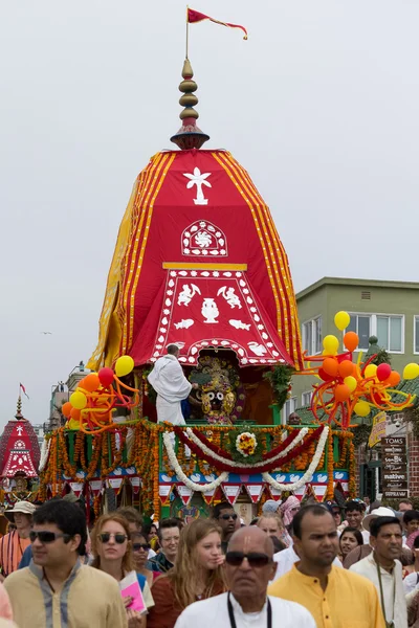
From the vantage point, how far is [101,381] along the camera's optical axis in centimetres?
2298

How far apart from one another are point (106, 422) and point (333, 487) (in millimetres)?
4250

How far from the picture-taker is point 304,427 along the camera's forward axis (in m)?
23.0

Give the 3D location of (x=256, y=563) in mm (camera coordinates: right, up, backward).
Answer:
(191, -1025, -5723)

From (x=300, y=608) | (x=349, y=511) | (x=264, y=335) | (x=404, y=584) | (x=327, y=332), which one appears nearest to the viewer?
(x=300, y=608)

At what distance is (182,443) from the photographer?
73.6ft

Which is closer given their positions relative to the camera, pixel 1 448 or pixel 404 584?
pixel 404 584

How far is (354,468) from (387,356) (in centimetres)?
931

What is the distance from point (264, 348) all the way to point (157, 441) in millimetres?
2990

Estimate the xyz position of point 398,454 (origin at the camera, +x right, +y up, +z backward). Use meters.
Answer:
(2.83, -2.11, -20.84)

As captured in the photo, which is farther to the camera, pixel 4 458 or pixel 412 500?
pixel 4 458

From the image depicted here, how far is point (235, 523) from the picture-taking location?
41.7ft

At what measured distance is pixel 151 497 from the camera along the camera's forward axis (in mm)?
22469

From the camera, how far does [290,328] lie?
981 inches

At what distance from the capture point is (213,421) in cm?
2398

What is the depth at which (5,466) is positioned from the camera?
4450 cm

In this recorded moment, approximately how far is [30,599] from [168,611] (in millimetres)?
1302

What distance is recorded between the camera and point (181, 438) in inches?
880

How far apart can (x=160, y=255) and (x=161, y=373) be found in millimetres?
3500

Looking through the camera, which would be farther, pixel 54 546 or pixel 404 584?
pixel 404 584

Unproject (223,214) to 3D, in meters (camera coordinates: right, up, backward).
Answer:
(0.26, 1.81, -25.20)

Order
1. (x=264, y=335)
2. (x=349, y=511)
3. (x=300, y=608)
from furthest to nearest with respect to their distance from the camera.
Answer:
(x=264, y=335) → (x=349, y=511) → (x=300, y=608)

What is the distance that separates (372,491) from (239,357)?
34.4 feet
